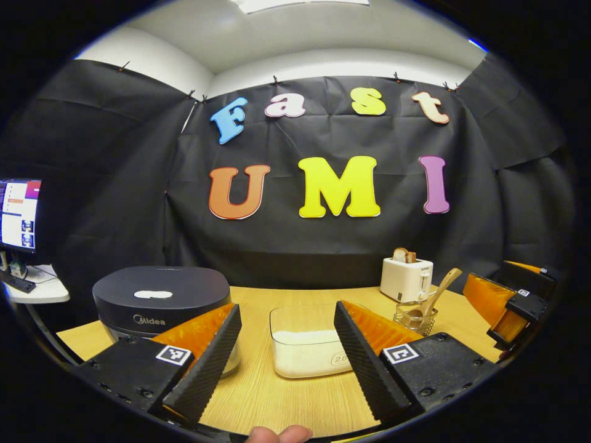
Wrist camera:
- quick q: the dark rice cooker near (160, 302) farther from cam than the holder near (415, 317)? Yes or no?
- No
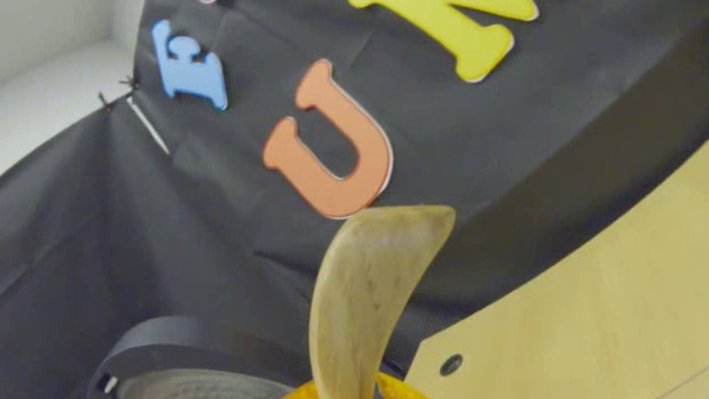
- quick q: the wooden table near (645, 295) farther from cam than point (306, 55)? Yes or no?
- No
